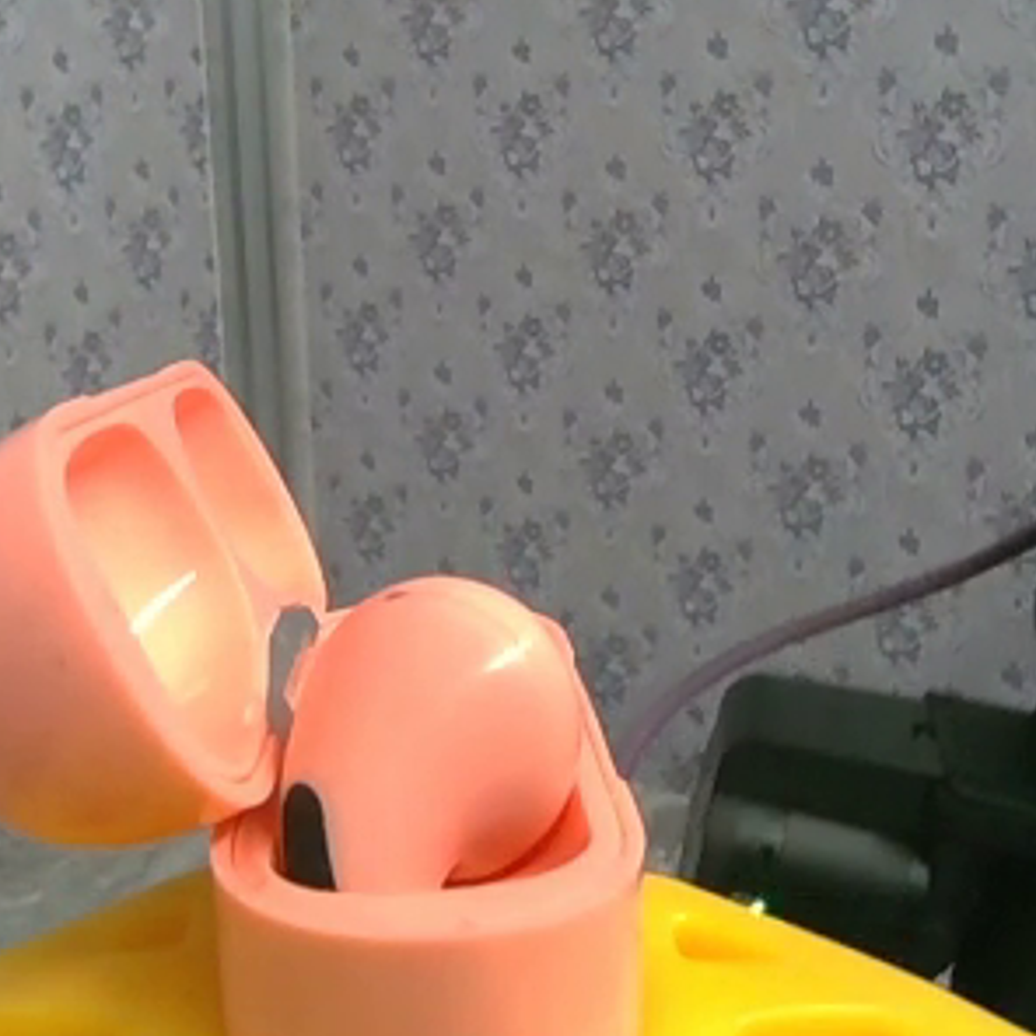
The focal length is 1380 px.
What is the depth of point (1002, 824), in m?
0.30
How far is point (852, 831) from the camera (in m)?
0.32
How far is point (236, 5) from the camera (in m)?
0.85
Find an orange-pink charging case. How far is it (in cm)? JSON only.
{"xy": [92, 586], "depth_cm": 6.0}
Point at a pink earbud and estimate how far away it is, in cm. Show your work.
Position in the image: (435, 691)
Opposite edges: (292, 735), (579, 735)
Apparent size = 579 - 292 = 287 px
Actual size ≈ 1.5 cm
Distance from the camera = focal length · actual size / apparent size = 1380 · 1.5 / 287 = 7.2 cm
